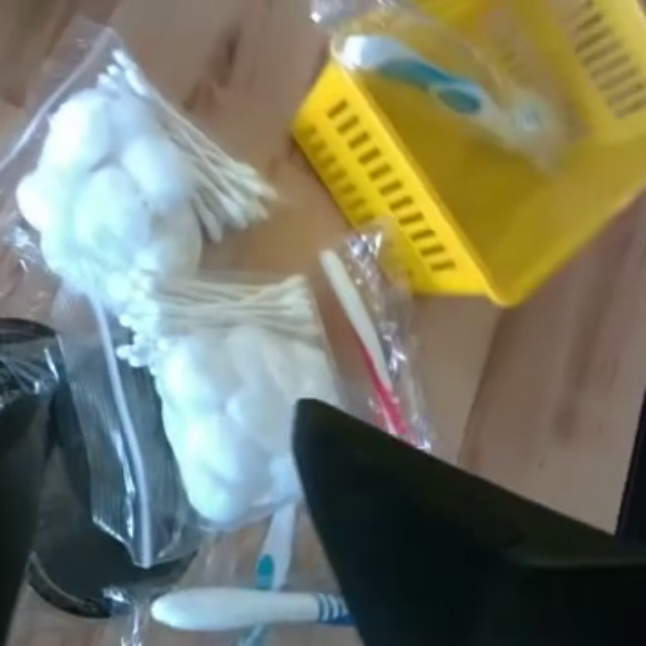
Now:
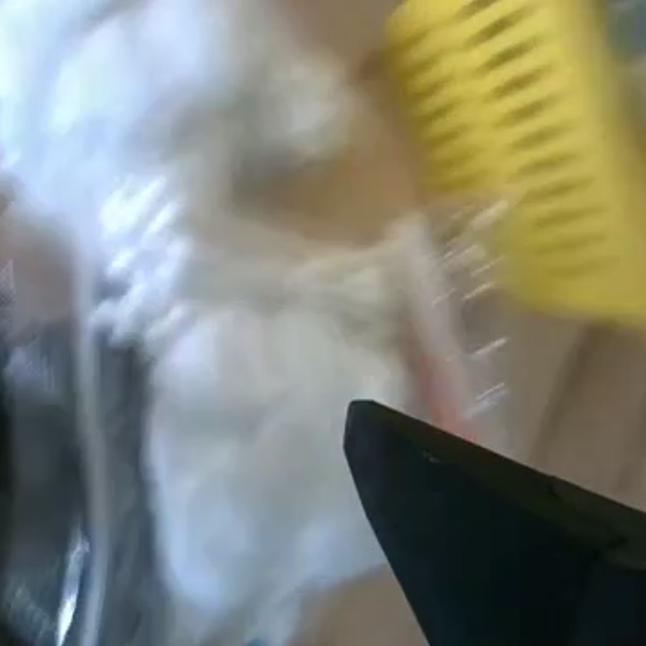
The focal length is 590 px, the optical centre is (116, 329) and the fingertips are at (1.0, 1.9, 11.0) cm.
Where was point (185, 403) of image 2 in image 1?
[176, 396]
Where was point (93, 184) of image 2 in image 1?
[103, 272]
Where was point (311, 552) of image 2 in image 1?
[278, 475]
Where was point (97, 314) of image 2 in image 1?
[118, 351]
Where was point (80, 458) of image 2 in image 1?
[121, 431]
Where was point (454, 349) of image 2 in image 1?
[370, 331]
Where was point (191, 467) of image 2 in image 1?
[190, 433]
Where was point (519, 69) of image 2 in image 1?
[366, 149]
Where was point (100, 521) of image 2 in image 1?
[138, 468]
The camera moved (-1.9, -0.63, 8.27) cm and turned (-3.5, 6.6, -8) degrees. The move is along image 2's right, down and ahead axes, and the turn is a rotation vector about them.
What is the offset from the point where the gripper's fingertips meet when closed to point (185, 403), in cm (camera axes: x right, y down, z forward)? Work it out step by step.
In image 1: (176, 396)
Lens distortion: small
With the camera's turn undone = (176, 396) rotated by (3.5, -6.6, 8) degrees = (101, 362)
Disparity in x = 101 − 185 = -84 px
Pixels from centre = 101 − 116 = -15 px
Depth = (focal length × move right − pixels from centre × move ahead) / disparity = (590 × (-1.9) − (-15) × 8.27) / (-84) = (-1121 − (-124.05)) / (-84) = -996.95 / (-84) = 11.9 cm
Right of the camera = (x − centre x) × depth / focal length = (185 − 116) × 11.9 / 590 = 1.4 cm
Down from the camera = (y − centre y) × depth / focal length = (403 − 329) × 11.9 / 590 = 1.5 cm
Offset = (right, down, depth) − fingertips = (1.4, 1.5, 11.9) − (1.0, 1.9, 11.0) = (0.4, -0.4, 0.9) cm
If I closed now, would that point be between the fingertips? maybe
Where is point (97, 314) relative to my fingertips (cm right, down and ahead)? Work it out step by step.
In image 1: (118, 351)
Lens distortion: small
With the camera's turn undone = (118, 351) rotated by (3.5, -6.6, 8) degrees = (49, 310)
Disparity in x = 49 − 97 = -48 px
Pixels from centre = 49 − 116 = -67 px
Depth = (focal length × move right − pixels from centre × move ahead) / disparity = (590 × (-1.9) − (-67) × 8.27) / (-48) = (-1121 − (-554.09)) / (-48) = -566.91 / (-48) = 11.8 cm
Right of the camera = (x − centre x) × depth / focal length = (97 − 116) × 11.8 / 590 = -0.4 cm
Down from the camera = (y − centre y) × depth / focal length = (314 − 329) × 11.8 / 590 = -0.3 cm
Offset = (right, down, depth) − fingertips = (-0.4, -0.3, 11.8) − (1.0, 1.9, 11.0) = (-1.4, -2.2, 0.8) cm
If I closed now, would that point be between the fingertips? no
